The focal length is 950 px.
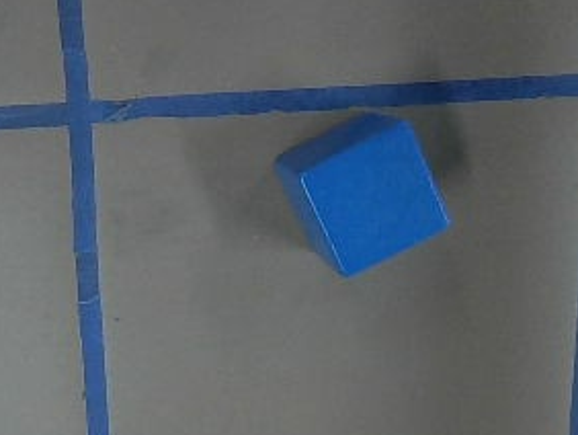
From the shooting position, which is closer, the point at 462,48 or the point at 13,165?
the point at 13,165

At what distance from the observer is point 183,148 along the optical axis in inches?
16.62

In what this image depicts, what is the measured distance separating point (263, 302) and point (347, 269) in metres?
0.064

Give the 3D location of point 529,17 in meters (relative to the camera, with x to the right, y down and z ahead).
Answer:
(0.105, -0.088, 0.447)

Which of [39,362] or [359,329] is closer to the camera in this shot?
[39,362]

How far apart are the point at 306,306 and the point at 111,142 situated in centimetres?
11.8

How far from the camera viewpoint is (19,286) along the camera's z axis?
416 millimetres

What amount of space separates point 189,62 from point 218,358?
5.34 inches

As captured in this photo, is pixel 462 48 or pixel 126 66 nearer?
pixel 126 66

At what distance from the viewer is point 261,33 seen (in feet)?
1.382

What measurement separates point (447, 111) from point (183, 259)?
0.445 feet

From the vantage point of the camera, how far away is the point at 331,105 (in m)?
0.434

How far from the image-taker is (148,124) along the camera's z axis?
1.367 feet

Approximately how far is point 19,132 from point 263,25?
0.377 feet

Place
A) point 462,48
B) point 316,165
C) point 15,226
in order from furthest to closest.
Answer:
point 462,48 → point 15,226 → point 316,165

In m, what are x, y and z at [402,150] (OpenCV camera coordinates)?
(0.044, -0.026, 0.390)

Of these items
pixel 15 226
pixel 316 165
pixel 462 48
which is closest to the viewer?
pixel 316 165

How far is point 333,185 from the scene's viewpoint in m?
0.386

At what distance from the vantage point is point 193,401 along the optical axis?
17.48 inches

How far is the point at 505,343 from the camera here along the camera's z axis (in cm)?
47.4

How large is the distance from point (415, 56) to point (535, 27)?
0.056 metres

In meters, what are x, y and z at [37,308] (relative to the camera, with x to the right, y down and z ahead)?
(-0.113, 0.041, 0.420)

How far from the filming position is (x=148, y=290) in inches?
16.92
